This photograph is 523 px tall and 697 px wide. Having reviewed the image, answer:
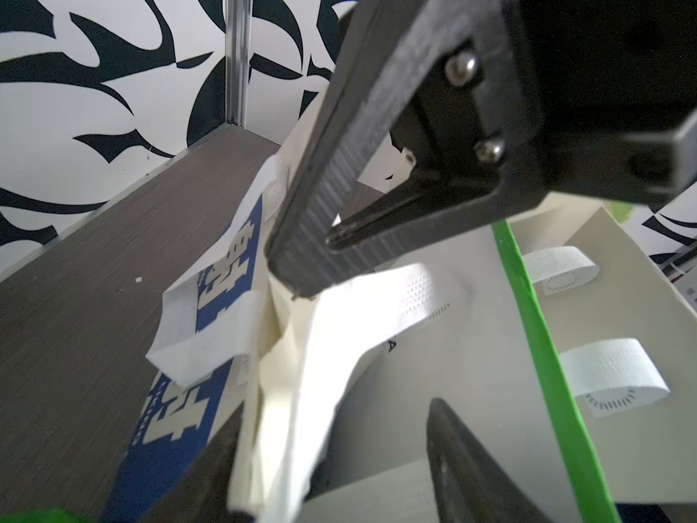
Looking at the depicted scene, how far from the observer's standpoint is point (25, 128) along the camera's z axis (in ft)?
0.966

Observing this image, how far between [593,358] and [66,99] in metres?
0.539

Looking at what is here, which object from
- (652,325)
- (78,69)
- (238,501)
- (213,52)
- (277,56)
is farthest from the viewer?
(277,56)

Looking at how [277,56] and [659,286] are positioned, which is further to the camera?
[277,56]

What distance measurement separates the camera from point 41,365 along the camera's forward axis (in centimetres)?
26.7

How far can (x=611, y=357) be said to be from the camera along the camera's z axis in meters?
0.164

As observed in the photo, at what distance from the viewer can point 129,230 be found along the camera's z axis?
384mm

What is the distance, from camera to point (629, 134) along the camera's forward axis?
0.194 feet

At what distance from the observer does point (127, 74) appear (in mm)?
385

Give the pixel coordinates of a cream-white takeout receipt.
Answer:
(297, 385)

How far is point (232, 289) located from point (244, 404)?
8.3 centimetres

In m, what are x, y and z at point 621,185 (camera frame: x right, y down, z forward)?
(0.061, -0.016, 0.066)

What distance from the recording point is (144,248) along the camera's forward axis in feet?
1.229

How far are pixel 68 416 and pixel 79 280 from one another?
14.3cm

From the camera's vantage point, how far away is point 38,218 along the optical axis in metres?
0.337

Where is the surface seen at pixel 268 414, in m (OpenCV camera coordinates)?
(-0.023, 0.040, 0.083)

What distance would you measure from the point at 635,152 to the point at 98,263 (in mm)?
459

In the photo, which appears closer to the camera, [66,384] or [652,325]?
[652,325]
